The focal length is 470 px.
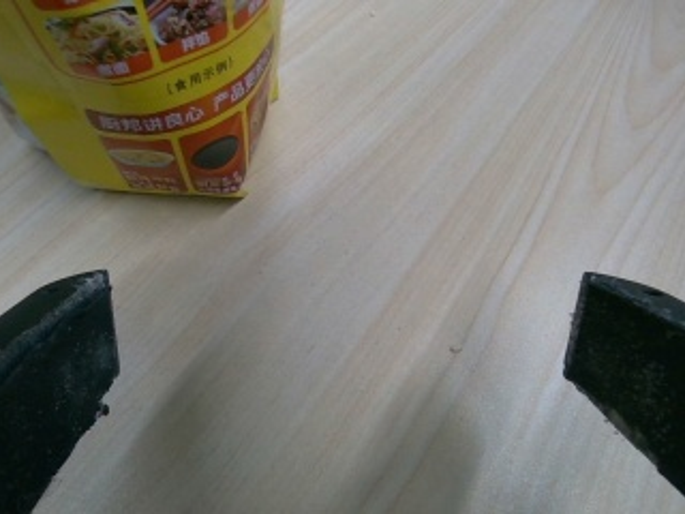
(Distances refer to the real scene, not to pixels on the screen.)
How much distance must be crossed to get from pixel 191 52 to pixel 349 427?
0.296 feet

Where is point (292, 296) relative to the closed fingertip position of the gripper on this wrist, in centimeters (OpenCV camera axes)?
(-1.3, 0.3, 1.4)

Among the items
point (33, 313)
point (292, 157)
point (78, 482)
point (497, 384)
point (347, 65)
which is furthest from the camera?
point (347, 65)

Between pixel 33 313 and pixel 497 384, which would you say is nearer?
pixel 33 313

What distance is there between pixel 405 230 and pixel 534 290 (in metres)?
0.041

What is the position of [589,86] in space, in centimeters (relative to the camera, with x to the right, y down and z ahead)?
(9.7, -6.7, 19.2)

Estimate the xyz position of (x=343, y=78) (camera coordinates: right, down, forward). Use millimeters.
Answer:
(0, -68, 176)

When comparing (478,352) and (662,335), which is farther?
(478,352)

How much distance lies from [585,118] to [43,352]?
7.50 inches

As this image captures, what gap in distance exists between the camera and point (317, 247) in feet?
0.450

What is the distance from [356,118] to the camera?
6.54 inches

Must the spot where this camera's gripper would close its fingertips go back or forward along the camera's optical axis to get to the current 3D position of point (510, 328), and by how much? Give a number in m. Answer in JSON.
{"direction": "forward", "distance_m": 0.019}

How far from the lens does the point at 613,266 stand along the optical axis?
0.489 ft

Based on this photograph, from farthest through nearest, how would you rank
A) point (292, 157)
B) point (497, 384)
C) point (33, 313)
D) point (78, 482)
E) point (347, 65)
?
point (347, 65) → point (292, 157) → point (497, 384) → point (78, 482) → point (33, 313)

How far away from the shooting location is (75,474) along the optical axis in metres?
0.098

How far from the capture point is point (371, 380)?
0.120m

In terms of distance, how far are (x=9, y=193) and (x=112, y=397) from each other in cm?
7.3

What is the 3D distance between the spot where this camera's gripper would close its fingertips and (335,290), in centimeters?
1.7

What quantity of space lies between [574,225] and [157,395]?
0.134 m

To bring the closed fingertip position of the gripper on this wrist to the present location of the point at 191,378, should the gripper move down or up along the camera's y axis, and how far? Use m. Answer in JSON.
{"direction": "down", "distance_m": 0.023}

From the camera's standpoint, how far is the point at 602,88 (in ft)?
0.632

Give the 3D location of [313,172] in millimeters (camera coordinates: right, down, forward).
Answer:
(-10, -28, 151)

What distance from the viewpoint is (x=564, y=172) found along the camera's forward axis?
166mm

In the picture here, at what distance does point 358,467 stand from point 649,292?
7.0cm

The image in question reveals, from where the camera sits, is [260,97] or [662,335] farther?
[260,97]

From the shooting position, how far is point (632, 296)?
0.256 feet

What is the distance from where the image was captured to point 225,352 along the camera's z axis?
0.385ft
